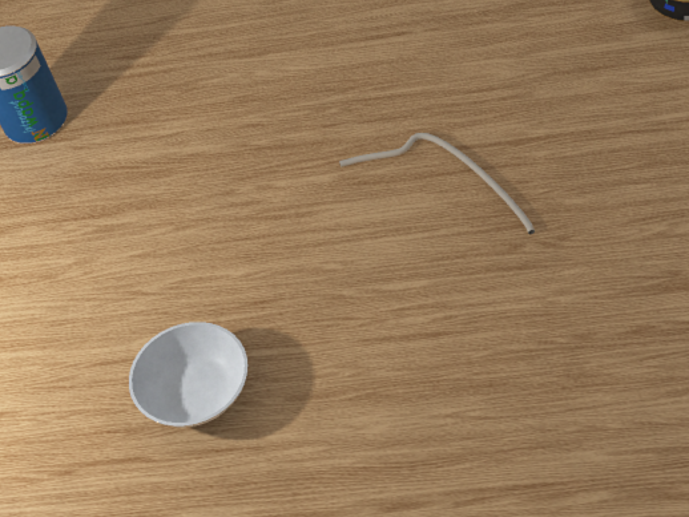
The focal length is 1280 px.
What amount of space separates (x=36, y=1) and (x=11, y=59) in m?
0.25

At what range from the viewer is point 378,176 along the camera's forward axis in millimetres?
1287

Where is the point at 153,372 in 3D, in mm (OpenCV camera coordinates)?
(-175, 105, 1166)

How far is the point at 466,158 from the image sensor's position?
1.27 metres

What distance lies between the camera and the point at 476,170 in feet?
4.15

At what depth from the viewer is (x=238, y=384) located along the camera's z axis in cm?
113.9

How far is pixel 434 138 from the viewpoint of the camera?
129.8cm

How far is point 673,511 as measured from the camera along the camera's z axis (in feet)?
3.37

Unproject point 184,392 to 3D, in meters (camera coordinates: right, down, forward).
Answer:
(-0.146, 0.122, 1.159)

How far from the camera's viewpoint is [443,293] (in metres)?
1.19

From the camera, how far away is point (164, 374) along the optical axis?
3.841ft

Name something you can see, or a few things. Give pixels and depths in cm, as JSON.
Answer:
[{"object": "bowl", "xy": [188, 374], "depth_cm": 117.1}, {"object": "can", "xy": [17, 84], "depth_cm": 131.7}]

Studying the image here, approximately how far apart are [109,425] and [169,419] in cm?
6.1

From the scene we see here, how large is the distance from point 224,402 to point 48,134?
1.359 ft
